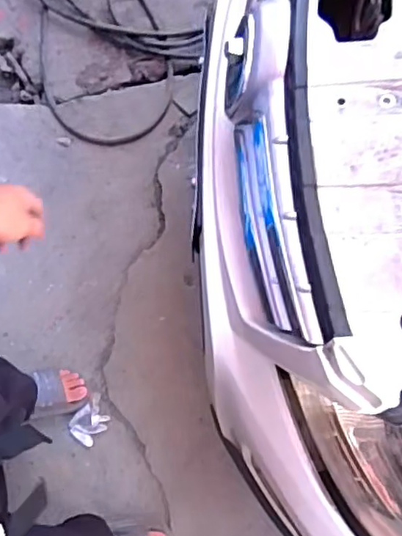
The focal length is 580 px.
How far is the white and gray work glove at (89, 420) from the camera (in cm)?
146.0
